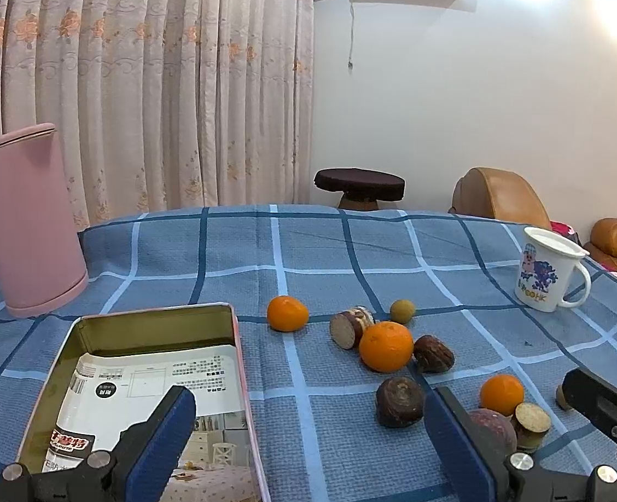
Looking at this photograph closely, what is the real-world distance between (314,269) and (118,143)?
1.069 m

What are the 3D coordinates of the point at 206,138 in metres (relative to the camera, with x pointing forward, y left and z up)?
(1.531, 0.490, 0.558)

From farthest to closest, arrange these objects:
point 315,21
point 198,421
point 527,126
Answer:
point 315,21, point 527,126, point 198,421

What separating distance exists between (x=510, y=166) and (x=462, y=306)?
2401mm

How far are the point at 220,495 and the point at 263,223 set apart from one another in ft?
1.250

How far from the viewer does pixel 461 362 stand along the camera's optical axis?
0.285 meters

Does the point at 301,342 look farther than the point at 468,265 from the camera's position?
No

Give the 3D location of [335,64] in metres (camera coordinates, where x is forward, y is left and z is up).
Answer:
(2.424, -0.214, 1.516)

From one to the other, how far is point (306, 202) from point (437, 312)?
2406 millimetres

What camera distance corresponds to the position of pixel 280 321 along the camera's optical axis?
0.314 m

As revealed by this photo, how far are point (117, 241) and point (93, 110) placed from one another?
834 millimetres

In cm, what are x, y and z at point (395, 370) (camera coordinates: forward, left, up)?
(26.8, -7.5, -10.1)

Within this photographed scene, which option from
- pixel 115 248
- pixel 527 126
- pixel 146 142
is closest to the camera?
pixel 115 248

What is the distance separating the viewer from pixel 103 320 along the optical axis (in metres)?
0.256

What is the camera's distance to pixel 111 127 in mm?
1054

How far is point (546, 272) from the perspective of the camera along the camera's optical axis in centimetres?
36.6

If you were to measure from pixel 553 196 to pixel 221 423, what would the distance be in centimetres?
281.1

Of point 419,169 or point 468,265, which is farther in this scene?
point 419,169

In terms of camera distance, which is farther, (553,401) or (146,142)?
(146,142)

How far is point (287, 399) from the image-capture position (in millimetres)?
238

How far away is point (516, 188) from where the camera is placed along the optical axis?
1.350 meters

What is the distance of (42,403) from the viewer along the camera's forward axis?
15.8 centimetres

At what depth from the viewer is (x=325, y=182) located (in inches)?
86.85
